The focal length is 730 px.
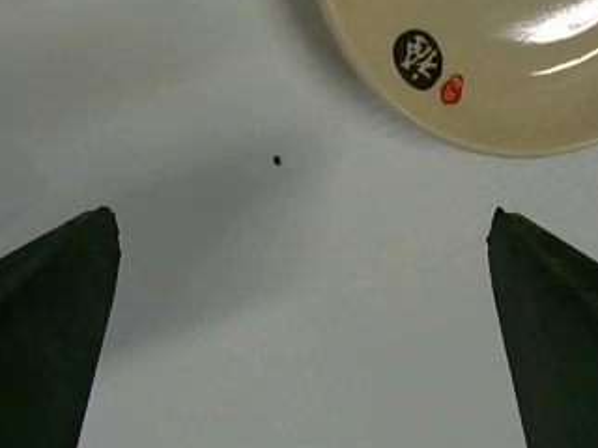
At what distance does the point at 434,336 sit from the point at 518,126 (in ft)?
0.28

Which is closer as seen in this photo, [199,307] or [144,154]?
[144,154]

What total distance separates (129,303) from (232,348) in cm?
3.7

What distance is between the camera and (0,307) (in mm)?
103

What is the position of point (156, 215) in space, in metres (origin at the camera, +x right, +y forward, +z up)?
(-0.040, 0.207, 0.003)

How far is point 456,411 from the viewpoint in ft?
0.91

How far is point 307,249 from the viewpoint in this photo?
22.5 centimetres

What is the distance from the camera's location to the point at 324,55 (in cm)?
19.7

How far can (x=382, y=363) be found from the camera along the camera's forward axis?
255 millimetres

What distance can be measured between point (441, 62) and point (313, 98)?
0.122ft

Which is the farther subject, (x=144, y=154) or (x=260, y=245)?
(x=260, y=245)

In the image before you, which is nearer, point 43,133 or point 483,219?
point 43,133

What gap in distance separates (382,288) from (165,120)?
0.09 meters

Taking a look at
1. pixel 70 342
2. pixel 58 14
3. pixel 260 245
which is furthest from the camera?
pixel 260 245

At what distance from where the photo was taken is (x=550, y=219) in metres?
0.25

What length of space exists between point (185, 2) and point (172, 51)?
0.01m

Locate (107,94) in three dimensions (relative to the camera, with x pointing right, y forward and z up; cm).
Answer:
(-4.9, 18.7, 3.3)

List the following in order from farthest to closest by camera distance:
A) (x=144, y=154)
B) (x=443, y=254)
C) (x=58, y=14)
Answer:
1. (x=443, y=254)
2. (x=144, y=154)
3. (x=58, y=14)

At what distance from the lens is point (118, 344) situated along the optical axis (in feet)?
0.73

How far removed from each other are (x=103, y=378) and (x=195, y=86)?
0.09 metres

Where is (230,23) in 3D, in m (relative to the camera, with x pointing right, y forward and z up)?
(-0.018, 0.187, 0.052)

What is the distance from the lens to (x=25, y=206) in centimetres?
19.6

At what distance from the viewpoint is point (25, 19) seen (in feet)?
0.57
